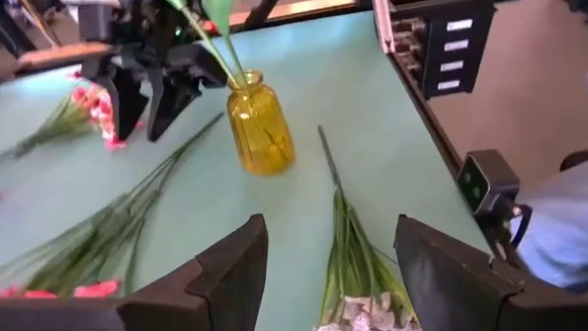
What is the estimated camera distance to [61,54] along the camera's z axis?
718 mm

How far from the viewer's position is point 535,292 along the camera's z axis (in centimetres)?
5.7

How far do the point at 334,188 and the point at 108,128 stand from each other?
0.338 metres

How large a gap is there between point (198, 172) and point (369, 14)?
1.349 ft

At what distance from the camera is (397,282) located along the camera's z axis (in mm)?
235

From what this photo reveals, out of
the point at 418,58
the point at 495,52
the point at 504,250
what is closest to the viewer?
the point at 504,250

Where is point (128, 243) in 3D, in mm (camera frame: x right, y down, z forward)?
(-173, 82, 344)

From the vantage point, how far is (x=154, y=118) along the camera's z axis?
1.183 feet

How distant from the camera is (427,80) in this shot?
676mm

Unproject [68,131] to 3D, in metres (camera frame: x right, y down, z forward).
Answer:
(-0.338, -0.051, 0.498)

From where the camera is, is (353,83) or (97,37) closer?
(97,37)

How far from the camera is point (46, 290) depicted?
0.301 m

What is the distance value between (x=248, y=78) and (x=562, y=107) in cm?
179.1

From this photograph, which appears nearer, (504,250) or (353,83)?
(504,250)

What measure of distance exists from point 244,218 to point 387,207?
146 mm

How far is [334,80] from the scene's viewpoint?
1.611 ft

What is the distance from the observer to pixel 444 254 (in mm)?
75

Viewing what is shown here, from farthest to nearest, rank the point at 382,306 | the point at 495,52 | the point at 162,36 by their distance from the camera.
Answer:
the point at 495,52, the point at 162,36, the point at 382,306

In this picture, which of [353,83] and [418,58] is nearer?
[353,83]

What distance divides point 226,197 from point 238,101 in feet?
0.354

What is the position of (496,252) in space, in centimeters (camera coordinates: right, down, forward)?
(17.3, 7.4, 27.1)

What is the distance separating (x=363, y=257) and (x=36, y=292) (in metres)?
0.292

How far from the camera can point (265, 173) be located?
37.7cm
